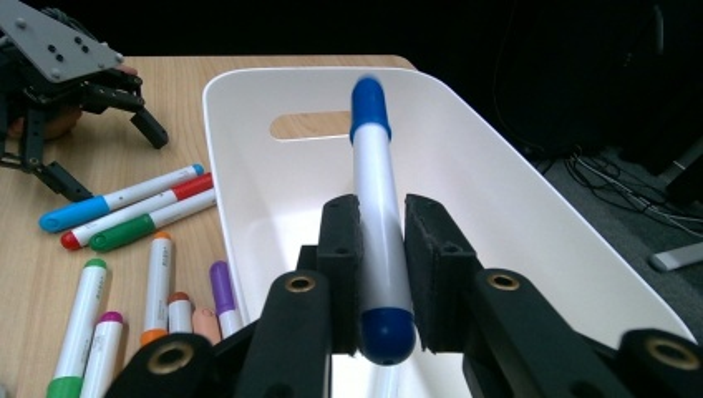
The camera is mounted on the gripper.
the white bin seen at (249, 150) range from camera (metres): 0.280
the point at (299, 155) depth (metres): 0.308
sensor-to-point at (324, 266) distance (metres): 0.073
depth at the point at (407, 63) (metres): 0.652
